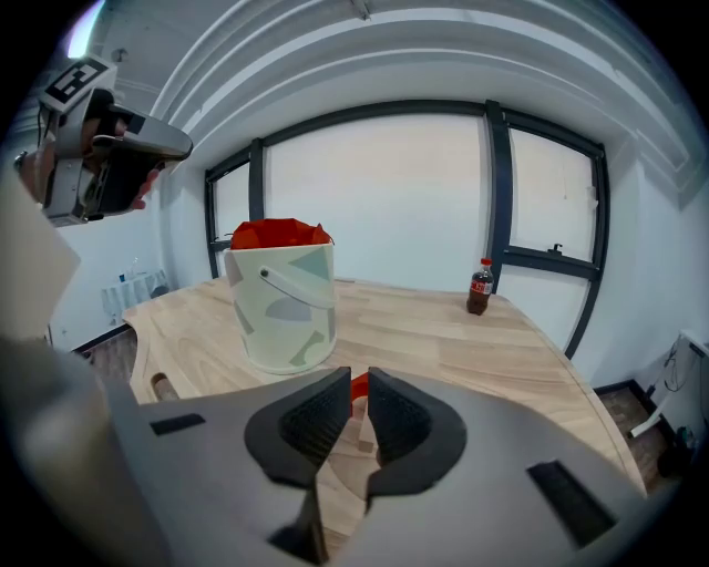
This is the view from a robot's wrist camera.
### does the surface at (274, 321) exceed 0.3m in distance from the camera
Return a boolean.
false

